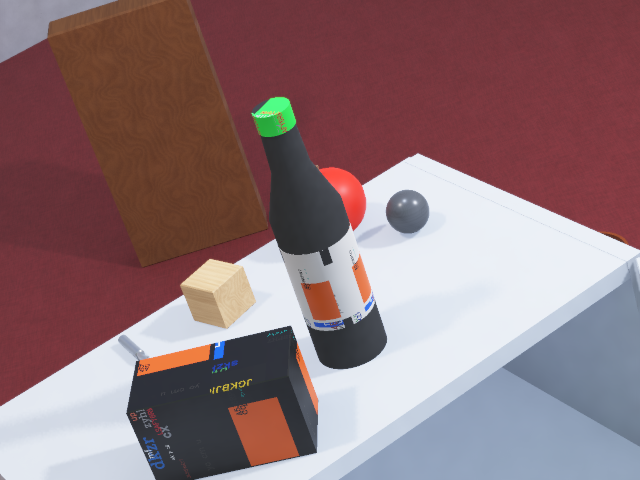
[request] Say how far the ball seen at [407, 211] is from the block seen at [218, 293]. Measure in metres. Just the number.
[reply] 0.18
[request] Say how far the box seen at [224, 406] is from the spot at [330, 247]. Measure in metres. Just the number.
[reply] 0.15
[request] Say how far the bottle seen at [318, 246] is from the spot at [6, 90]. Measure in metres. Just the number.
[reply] 3.47
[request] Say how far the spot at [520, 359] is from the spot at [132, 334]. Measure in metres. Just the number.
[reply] 0.39
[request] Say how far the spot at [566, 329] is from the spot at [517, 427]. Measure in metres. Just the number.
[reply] 0.13
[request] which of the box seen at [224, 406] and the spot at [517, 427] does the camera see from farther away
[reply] spot at [517, 427]
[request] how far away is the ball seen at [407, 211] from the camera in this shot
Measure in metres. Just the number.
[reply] 1.42
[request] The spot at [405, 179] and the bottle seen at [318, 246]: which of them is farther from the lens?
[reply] spot at [405, 179]
